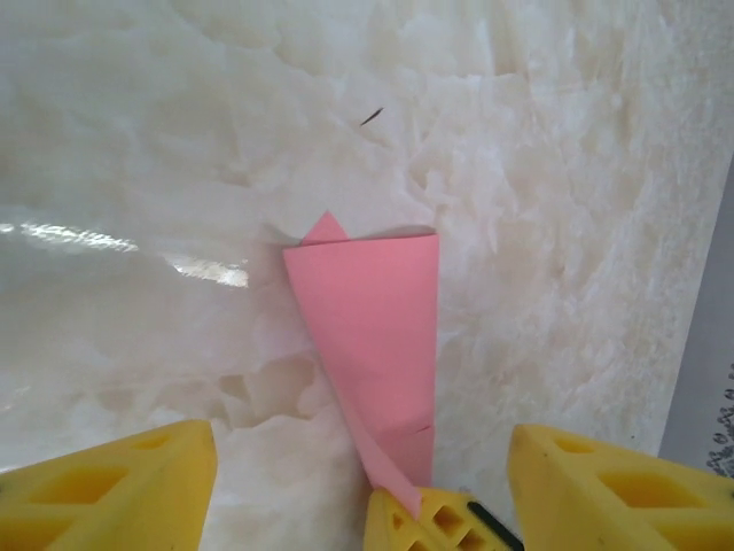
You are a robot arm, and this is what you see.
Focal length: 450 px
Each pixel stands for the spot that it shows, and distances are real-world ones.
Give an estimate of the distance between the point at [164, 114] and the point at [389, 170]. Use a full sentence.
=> As the crow flies, the point at [164, 114] to the point at [389, 170] is 9.0 cm.
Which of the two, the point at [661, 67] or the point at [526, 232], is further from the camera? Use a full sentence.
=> Of the point at [661, 67] and the point at [526, 232], the camera is farther from the point at [661, 67].
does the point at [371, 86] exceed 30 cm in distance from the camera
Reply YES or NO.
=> NO
